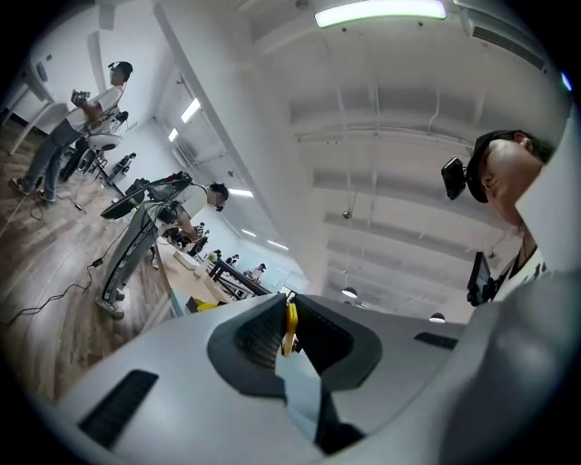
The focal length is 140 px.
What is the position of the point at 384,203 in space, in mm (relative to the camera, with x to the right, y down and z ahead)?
(2079, -556, 2620)

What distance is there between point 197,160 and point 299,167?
14.530 feet

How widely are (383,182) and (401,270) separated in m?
3.188

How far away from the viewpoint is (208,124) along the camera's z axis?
9.227 feet

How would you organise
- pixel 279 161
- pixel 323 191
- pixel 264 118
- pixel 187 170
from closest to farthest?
pixel 264 118 → pixel 279 161 → pixel 323 191 → pixel 187 170

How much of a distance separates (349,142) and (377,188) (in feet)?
3.683

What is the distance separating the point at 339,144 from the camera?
6.866 ft

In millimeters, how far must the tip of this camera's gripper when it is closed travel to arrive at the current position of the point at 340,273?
6231

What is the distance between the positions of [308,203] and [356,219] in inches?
55.77

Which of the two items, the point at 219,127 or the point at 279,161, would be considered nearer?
the point at 219,127

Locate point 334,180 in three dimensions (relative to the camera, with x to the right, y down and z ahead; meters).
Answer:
(0.990, -1.072, 2.818)

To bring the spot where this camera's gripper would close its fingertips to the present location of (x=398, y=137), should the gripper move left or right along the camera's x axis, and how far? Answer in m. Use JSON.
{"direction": "right", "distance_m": 1.509}

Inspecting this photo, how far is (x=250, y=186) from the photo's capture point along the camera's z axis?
2.043 meters

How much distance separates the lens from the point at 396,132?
1.298 metres

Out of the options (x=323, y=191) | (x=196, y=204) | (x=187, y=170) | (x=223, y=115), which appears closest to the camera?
(x=196, y=204)

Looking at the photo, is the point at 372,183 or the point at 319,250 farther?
the point at 319,250

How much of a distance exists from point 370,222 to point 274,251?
4269 millimetres

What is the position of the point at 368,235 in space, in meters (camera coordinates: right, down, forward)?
(2.231, 0.179, 3.563)

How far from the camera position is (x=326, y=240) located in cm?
480.4

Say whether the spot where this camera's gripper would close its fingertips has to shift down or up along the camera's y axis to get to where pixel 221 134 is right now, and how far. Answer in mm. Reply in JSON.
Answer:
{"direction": "up", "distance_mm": 1209}

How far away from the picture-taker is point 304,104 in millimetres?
1706

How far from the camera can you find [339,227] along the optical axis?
3.991 m

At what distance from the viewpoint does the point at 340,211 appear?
349.3cm

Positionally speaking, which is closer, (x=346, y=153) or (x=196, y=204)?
(x=196, y=204)

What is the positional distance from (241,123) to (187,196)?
1.206 metres

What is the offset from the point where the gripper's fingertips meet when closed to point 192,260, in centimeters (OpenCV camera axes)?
(-109.0, 29.5, 123.5)

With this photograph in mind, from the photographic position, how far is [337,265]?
17.825ft
